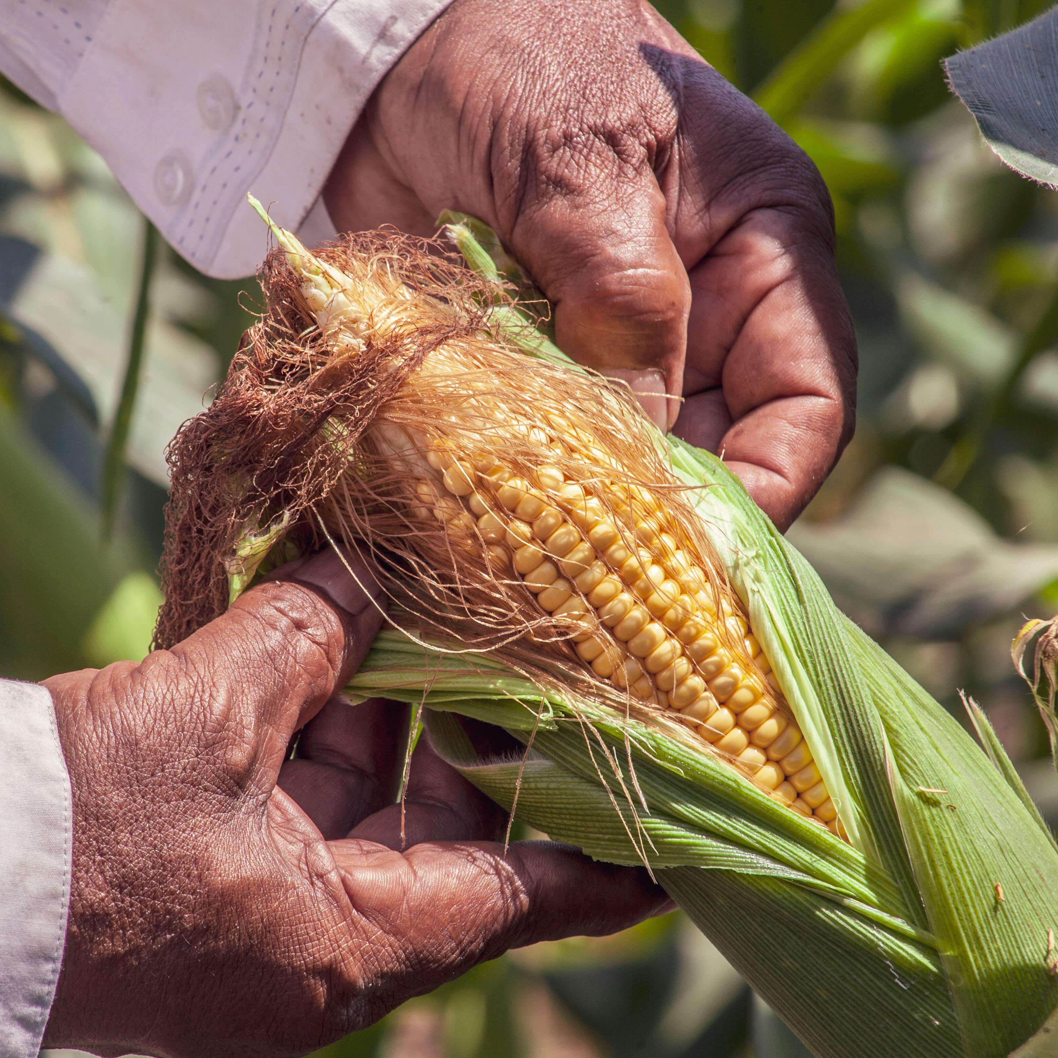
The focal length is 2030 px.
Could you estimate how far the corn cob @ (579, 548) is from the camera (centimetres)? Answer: 51.1 cm
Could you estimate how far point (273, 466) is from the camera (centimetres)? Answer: 52.4 cm
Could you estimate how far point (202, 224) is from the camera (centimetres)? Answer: 69.0 cm
